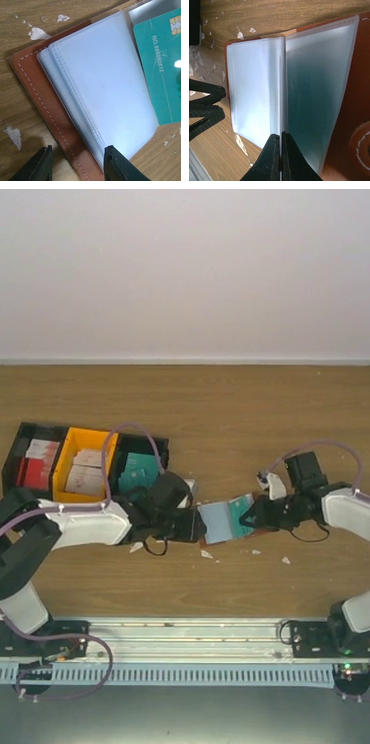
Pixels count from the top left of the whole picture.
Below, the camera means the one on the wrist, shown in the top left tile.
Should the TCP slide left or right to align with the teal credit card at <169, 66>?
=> Right
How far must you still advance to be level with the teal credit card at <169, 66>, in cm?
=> 4.5 cm
